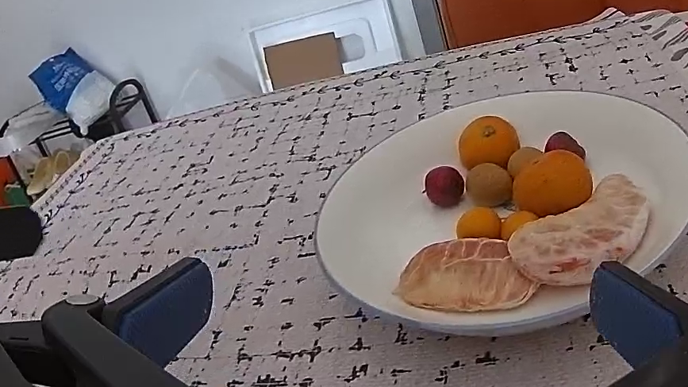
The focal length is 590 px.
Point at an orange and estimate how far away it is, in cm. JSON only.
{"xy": [555, 183], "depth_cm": 29.3}
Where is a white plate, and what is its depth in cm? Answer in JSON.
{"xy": [378, 215], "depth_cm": 34.4}
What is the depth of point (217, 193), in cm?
45.3
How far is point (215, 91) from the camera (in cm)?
178.9
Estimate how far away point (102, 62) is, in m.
1.970
